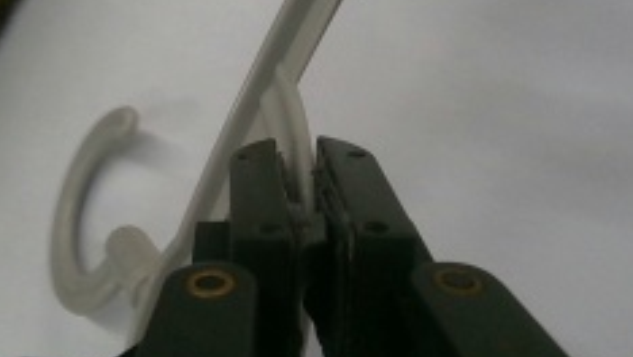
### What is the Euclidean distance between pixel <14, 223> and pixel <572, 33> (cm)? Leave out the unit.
18.8

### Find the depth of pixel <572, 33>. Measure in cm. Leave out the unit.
15.8

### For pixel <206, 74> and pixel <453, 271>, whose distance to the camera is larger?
pixel <206, 74>

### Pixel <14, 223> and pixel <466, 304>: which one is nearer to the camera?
pixel <466, 304>

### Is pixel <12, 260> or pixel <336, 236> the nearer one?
pixel <336, 236>

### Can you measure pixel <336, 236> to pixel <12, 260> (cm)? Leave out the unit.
16.1

